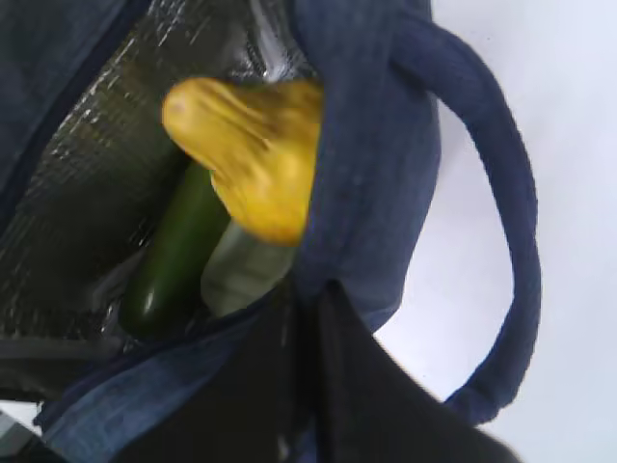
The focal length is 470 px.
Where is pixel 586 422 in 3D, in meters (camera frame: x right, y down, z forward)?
(0.184, 0.139, 0.318)

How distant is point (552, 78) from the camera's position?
33.0 cm

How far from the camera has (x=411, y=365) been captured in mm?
330

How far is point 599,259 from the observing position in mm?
322

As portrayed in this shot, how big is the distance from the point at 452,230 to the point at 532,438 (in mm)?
149

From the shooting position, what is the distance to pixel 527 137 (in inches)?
12.97

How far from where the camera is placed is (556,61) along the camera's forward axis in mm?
330

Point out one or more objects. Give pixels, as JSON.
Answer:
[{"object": "dark green cucumber", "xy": [169, 265]}]

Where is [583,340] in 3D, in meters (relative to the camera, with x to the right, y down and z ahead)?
(0.183, 0.085, 0.320)

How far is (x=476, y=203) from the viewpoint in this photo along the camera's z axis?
330 mm

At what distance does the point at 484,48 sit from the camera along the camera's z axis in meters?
0.335

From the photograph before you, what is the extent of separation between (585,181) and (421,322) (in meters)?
0.147

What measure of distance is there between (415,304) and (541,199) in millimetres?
112

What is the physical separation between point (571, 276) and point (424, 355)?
11.2cm

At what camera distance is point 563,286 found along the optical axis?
1.059 feet
